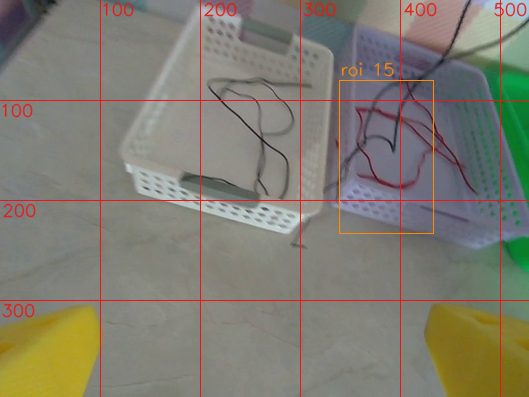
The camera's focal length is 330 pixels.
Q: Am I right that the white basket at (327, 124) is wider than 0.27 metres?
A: No
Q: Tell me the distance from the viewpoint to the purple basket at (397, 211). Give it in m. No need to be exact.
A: Roughly 0.41 metres.
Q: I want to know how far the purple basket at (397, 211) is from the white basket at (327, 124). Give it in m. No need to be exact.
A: It's about 0.14 metres.
